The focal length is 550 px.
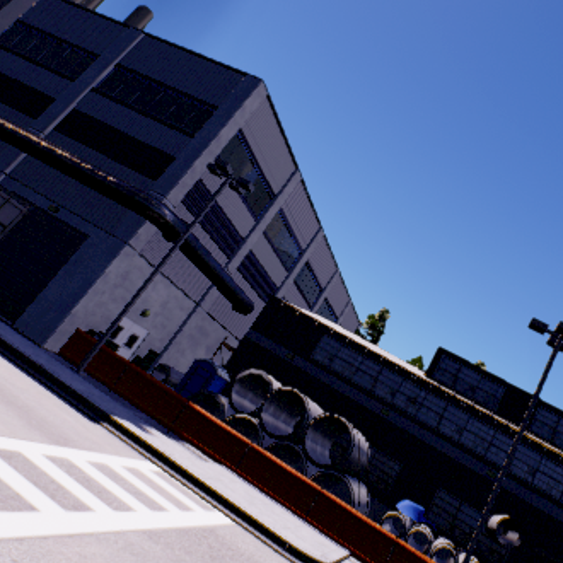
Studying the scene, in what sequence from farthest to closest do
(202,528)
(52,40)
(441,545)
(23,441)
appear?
(52,40) → (441,545) → (202,528) → (23,441)

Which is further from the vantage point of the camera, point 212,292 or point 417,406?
point 212,292

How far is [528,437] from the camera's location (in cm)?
2630

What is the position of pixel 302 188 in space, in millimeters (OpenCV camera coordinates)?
(1588, -6235, 35859)

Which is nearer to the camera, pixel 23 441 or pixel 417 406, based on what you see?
pixel 23 441

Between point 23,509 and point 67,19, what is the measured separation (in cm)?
3056

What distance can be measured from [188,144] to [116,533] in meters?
19.5

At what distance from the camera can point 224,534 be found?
43.5 feet

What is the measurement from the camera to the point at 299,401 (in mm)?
25685

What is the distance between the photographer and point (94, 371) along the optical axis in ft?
78.1

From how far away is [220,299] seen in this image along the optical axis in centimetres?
3406

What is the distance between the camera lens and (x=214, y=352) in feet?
120

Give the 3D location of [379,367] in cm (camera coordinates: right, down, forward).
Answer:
(550, 456, 2982)

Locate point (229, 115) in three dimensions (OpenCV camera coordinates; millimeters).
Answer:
(-2329, -8030, 26206)

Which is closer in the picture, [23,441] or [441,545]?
[23,441]

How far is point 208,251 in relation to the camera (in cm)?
2813

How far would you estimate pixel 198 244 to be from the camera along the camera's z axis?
26.8 meters

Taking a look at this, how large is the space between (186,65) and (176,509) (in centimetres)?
2238

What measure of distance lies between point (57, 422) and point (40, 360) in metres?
5.77

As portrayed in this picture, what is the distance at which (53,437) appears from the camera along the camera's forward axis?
1291 cm

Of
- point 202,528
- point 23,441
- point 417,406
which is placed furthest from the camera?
point 417,406

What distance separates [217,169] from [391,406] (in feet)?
48.8

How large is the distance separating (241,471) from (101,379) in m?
6.84
